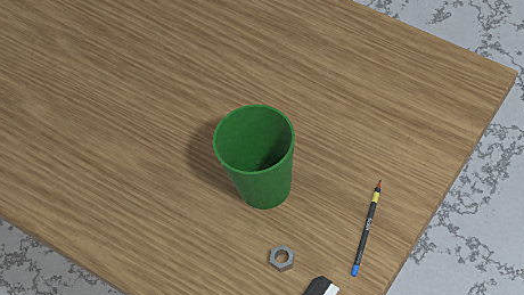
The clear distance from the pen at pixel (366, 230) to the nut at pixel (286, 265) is 2.6 inches.
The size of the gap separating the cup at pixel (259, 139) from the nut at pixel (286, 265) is 2.1 inches.
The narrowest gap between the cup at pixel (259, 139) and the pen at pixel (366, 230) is 3.8 inches.
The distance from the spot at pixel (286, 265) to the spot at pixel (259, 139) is 6.0 inches.
